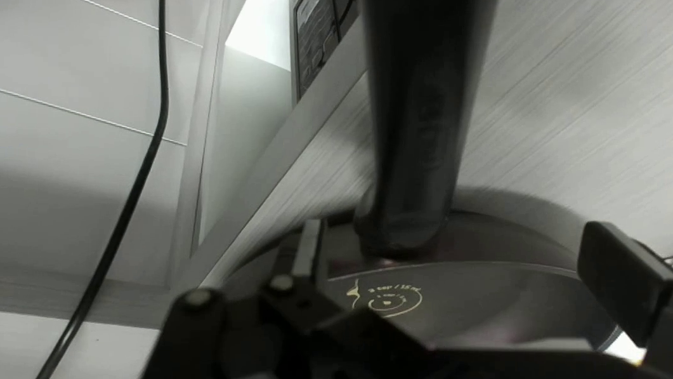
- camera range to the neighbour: not found
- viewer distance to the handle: 10.8 cm
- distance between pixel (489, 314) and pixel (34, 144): 45.9 cm
